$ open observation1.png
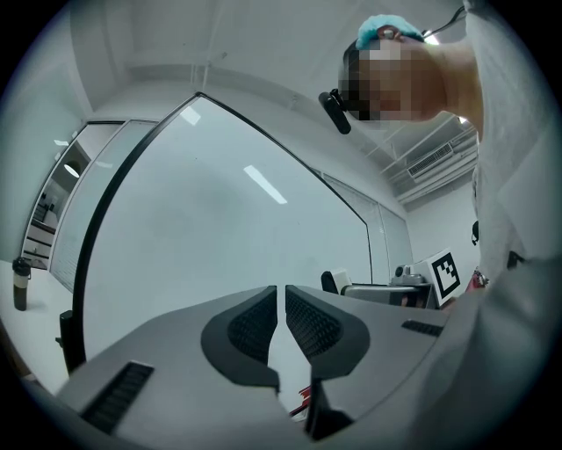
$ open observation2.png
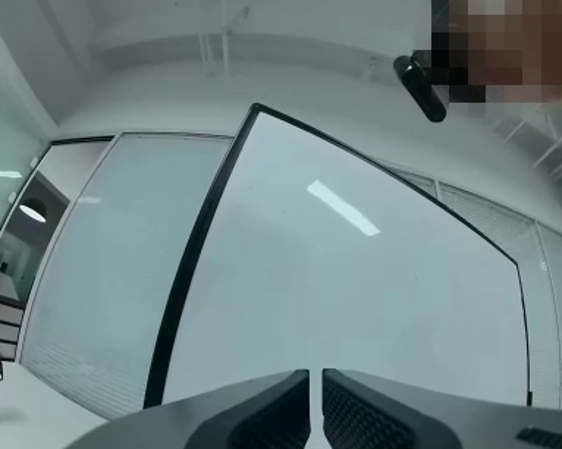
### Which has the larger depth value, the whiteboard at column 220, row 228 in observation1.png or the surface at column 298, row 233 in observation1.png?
the surface at column 298, row 233 in observation1.png

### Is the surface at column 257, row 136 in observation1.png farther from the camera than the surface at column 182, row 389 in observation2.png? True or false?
true

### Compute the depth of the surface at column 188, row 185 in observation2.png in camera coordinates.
1206 mm

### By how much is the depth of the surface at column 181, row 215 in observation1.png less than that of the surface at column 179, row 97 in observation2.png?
1431 mm

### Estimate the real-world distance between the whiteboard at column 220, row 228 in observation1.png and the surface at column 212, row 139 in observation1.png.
214 mm

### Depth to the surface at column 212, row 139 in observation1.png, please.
258 mm

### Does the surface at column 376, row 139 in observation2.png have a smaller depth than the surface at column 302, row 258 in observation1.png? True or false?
false

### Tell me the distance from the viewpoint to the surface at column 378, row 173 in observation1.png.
2167 mm

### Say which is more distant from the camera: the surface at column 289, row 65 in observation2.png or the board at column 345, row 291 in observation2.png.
the surface at column 289, row 65 in observation2.png

